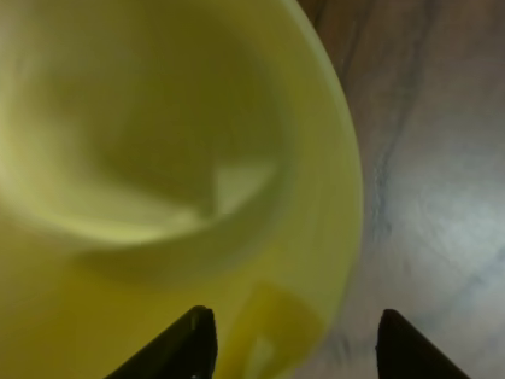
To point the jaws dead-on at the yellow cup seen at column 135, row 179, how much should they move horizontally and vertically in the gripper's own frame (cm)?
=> 4.7 centimeters to the left, then 2.8 centimeters up
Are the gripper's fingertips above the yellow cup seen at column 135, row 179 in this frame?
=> no
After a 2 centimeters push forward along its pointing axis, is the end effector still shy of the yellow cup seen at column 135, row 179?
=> yes
